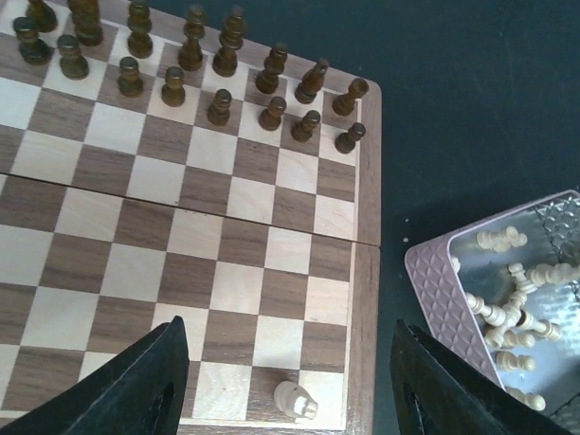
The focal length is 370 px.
Query: Tell me the distance from the viewpoint to the spot at [361, 269].
A: 0.441 meters
B: 0.262 meters
Result: B
Query: How much extra depth does the spot at [282, 152] have over the spot at [138, 74]?
A: 0.086 meters
B: 0.059 meters
C: 0.040 meters
Result: C
Query: Which is farther away in this picture, the spot at [336, 46] or the spot at [355, 299]?
A: the spot at [336, 46]
B: the spot at [355, 299]
Result: A
